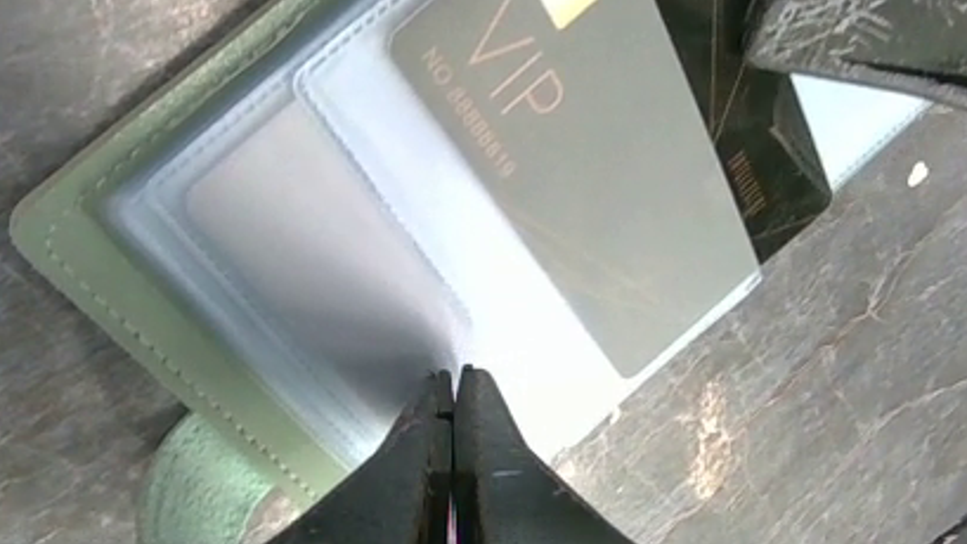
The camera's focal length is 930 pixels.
State the distance between the gripper fingertips and the card holder at (86, 235).
~6.1 centimeters
Estimate the distance from the fingertips to the black credit card at (582, 169).
~4.3 centimeters
